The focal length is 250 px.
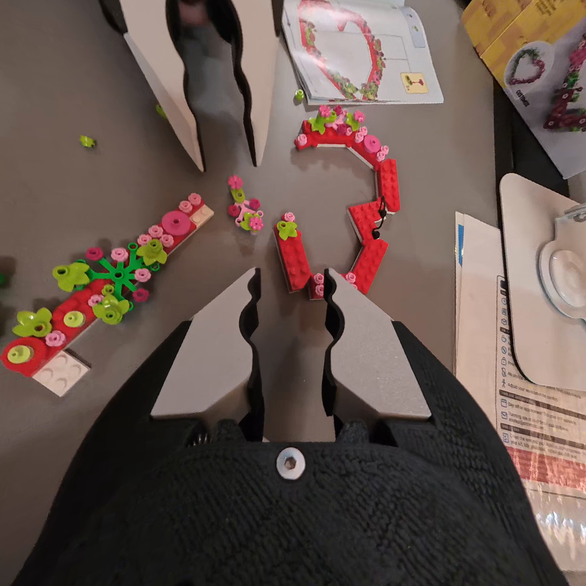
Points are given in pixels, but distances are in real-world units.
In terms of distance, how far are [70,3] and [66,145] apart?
109mm

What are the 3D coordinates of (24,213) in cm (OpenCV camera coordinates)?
(-14.8, -4.3, 13.5)

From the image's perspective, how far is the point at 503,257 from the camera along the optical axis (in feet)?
0.823

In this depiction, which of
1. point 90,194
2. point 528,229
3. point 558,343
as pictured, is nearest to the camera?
point 90,194

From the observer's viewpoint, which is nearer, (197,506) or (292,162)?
(197,506)

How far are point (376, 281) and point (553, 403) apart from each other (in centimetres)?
21.1

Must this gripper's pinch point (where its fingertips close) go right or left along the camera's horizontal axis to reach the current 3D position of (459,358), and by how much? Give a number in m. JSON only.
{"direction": "right", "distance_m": 0.140}

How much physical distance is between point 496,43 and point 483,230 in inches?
9.68

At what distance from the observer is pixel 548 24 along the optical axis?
260mm

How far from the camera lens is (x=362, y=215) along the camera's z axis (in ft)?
0.652

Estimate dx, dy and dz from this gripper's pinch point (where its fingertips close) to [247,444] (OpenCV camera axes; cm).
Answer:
(-1.0, 4.6, -10.0)

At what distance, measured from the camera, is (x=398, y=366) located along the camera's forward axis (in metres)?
0.076

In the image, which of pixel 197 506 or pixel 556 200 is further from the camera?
pixel 556 200

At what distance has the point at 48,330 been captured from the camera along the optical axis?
0.121 m

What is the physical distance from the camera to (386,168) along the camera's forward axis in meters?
0.210

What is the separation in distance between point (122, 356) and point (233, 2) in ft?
0.628

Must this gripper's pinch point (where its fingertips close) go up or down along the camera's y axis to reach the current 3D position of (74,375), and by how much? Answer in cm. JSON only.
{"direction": "down", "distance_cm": 5.5}

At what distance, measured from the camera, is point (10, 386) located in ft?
0.392

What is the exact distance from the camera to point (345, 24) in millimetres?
237

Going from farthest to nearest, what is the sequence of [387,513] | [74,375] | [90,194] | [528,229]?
[528,229] > [90,194] > [74,375] > [387,513]

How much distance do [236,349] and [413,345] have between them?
0.195 ft

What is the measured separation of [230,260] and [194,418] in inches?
4.61

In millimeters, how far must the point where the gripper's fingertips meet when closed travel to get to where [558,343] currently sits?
287

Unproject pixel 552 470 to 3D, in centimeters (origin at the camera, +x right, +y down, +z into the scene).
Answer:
(22.5, 15.4, 21.3)

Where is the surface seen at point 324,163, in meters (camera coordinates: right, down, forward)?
(0.026, -0.108, 0.205)

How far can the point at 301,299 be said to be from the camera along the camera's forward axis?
17.6cm
